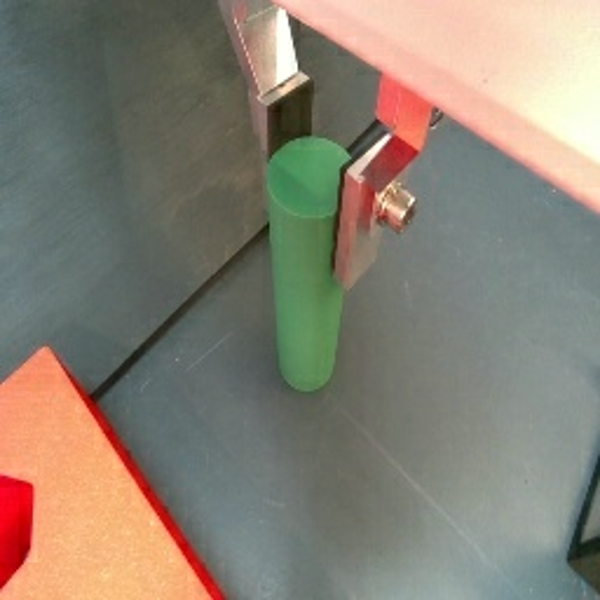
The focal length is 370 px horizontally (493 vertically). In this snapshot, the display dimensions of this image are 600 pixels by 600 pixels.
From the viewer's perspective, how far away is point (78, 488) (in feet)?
0.43

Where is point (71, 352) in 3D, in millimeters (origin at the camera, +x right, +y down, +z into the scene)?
(-115, 20, 189)

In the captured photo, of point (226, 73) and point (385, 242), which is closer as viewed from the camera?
point (226, 73)

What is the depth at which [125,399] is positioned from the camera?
0.20 meters

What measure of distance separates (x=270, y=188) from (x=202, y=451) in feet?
0.37

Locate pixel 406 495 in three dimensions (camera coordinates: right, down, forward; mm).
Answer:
(55, 71, 178)

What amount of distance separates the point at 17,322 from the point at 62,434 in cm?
6.5

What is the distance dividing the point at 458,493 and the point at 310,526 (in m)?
0.07

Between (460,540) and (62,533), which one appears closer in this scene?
(62,533)

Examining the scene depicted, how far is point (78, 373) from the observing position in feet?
0.63

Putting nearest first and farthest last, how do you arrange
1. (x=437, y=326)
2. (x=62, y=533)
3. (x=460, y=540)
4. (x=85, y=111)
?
(x=62, y=533), (x=460, y=540), (x=85, y=111), (x=437, y=326)

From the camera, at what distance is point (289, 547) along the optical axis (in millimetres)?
169

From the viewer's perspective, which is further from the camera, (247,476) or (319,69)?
(319,69)

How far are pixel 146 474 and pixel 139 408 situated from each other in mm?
28

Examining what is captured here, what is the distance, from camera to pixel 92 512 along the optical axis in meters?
0.13

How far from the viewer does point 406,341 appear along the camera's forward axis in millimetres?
216

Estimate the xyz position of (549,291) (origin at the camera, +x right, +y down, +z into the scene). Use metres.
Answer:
(0.162, -0.005, 0.230)

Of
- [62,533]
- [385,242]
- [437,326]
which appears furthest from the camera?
[385,242]

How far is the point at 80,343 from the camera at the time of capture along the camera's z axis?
192 millimetres

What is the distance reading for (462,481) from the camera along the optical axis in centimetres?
18.0

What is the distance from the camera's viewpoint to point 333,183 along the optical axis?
5.05 inches

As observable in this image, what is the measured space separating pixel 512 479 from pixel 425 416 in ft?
0.15

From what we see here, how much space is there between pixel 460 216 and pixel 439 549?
0.554ft
